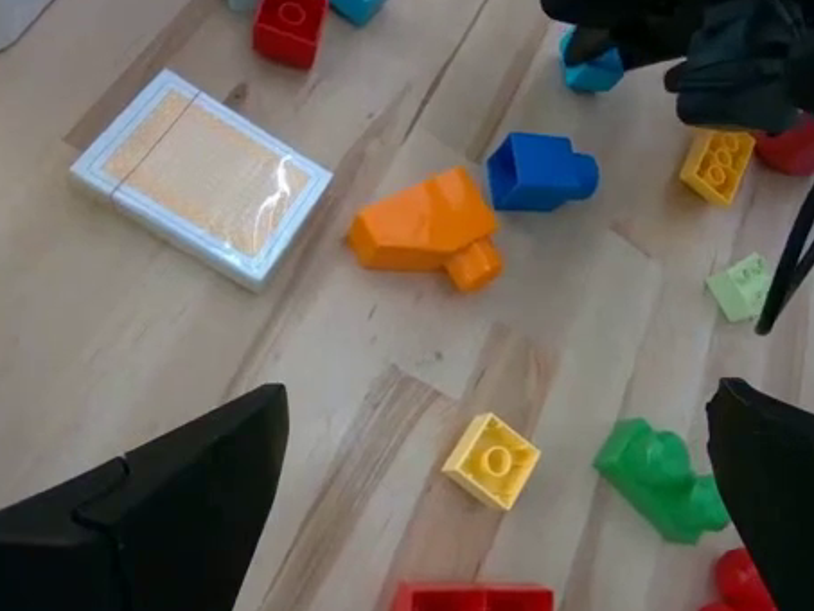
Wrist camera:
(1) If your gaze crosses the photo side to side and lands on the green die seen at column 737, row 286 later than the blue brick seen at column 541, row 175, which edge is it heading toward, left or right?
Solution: right
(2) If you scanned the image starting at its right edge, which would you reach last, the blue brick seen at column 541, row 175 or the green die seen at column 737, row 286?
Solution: the blue brick
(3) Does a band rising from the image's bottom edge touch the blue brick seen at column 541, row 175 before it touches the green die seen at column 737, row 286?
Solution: no
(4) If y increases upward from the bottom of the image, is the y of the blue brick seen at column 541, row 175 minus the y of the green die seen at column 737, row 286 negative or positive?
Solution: positive
